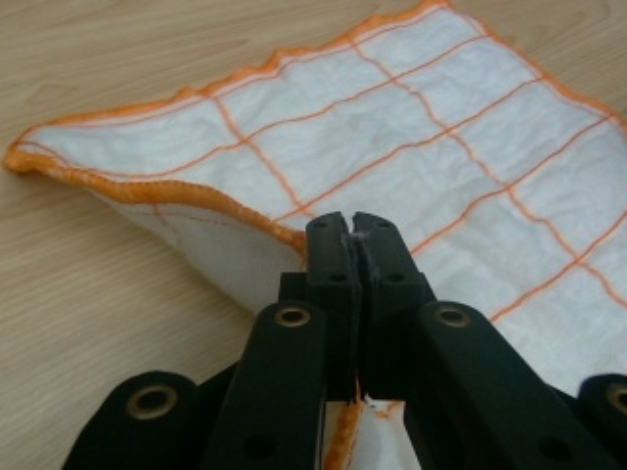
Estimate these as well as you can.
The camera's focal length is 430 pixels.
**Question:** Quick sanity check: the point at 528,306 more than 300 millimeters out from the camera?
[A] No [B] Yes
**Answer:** [A] No

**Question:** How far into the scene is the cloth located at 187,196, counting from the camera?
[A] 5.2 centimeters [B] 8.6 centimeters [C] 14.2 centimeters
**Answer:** [C] 14.2 centimeters

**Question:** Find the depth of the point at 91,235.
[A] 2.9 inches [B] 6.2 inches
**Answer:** [B] 6.2 inches

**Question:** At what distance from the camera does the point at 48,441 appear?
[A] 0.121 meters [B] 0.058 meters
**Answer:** [A] 0.121 meters

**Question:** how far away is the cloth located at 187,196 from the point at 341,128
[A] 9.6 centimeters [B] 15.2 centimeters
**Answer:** [A] 9.6 centimeters

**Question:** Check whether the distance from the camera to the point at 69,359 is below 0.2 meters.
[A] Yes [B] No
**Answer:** [A] Yes

